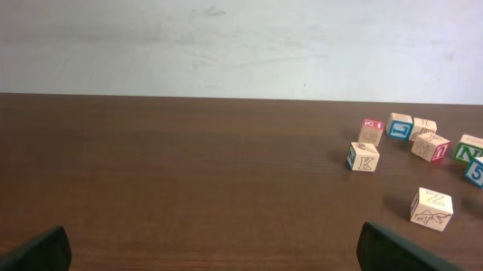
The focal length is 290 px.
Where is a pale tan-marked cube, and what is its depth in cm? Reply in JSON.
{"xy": [430, 144], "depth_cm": 41.8}
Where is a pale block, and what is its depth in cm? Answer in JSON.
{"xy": [471, 148], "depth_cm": 41.4}
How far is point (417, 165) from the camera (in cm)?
42.1
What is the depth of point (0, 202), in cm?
35.0
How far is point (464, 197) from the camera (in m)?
0.363
